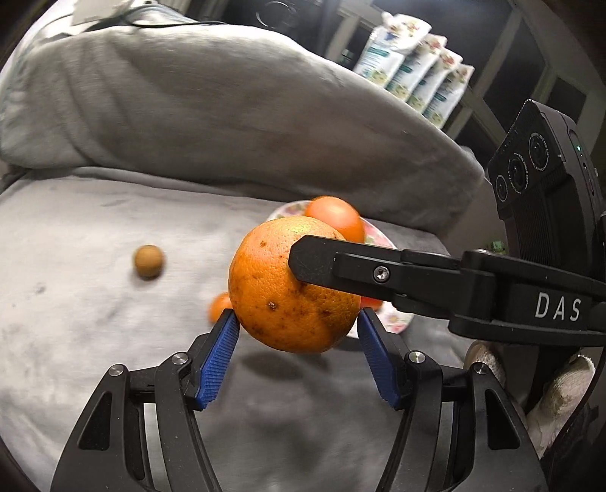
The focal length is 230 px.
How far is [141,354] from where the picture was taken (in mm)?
126

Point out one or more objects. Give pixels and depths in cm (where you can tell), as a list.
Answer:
- grey pillow (189, 106): 18.4 cm
- small brown fruit (149, 260): 15.7 cm
- grey cushion (94, 265)
- small orange fruit (219, 305)
- large speckled orange (293, 285): 10.1 cm

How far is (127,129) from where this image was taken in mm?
181

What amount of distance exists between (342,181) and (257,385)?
272 mm

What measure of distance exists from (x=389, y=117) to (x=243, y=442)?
1.185ft

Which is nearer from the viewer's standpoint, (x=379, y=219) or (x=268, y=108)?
(x=268, y=108)

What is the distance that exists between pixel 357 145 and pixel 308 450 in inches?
12.66

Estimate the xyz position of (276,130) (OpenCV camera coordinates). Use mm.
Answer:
(-24, -132, 228)

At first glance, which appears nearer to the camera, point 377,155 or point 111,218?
point 111,218

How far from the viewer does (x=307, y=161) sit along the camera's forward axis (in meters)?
0.270

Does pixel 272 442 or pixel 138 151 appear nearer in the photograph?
pixel 272 442

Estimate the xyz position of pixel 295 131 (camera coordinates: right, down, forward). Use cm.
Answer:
(-0.3, -13.3, 23.5)

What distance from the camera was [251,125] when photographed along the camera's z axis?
8.55 inches

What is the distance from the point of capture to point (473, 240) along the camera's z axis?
1.873 ft

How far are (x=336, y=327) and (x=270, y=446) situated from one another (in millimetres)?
103

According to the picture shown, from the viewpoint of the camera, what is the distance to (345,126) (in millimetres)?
245

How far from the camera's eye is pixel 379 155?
0.288m

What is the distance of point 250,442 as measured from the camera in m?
0.114
